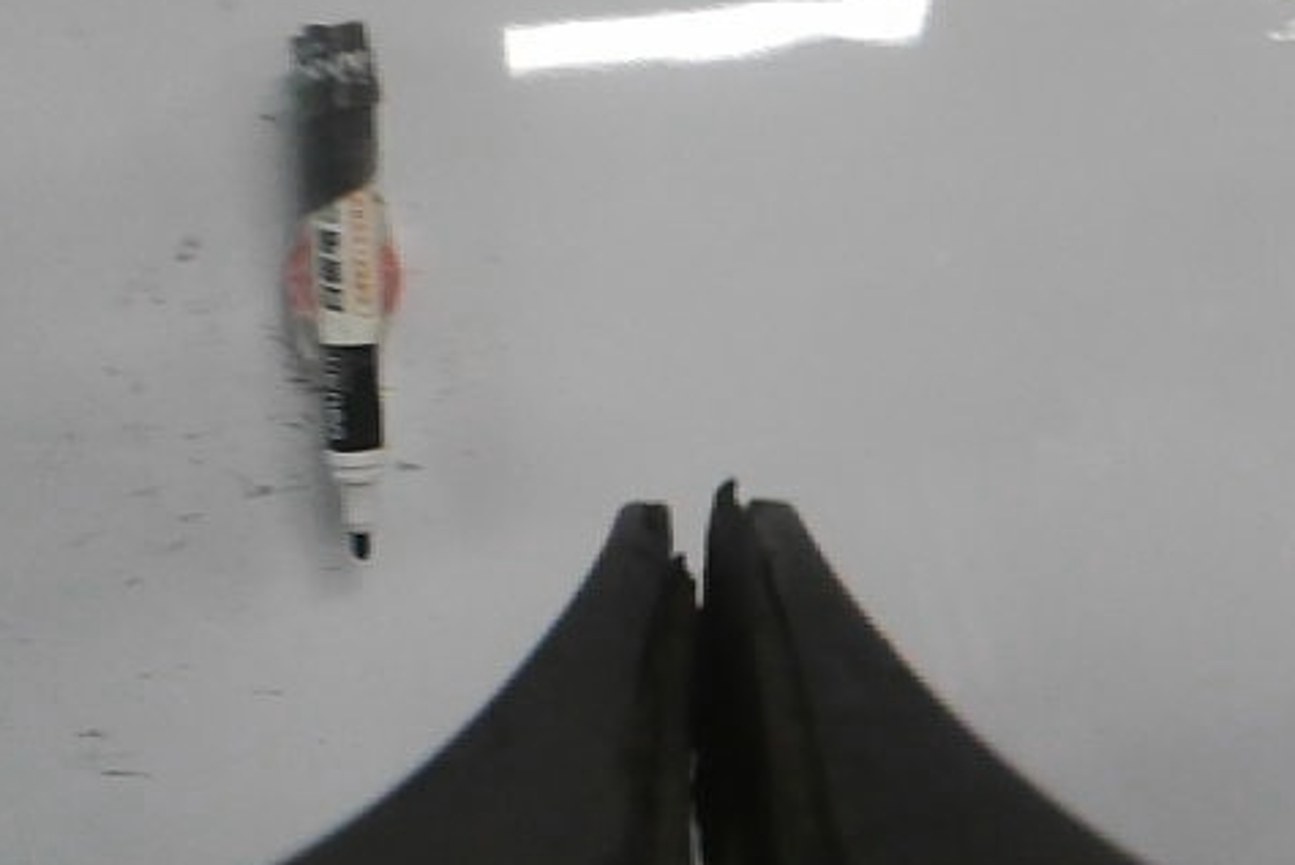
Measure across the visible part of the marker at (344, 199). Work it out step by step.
Physical span ≈ 12.1 cm
Opposite edges: (338, 494), (349, 22)
Span in the image = √((349 - 338)² + (494 - 22)²) = 472 px
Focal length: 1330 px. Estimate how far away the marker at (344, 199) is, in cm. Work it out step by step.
Depth = focal length × physical span / span in the image = 1330 × 12.1 / 472 = 34.1 cm
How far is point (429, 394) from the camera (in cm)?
37.3
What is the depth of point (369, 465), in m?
0.35
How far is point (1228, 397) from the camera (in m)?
0.42
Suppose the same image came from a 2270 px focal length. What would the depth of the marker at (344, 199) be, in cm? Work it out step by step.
Depth = focal length × physical span / span in the image = 2270 × 12.1 / 472 = 58.2 cm
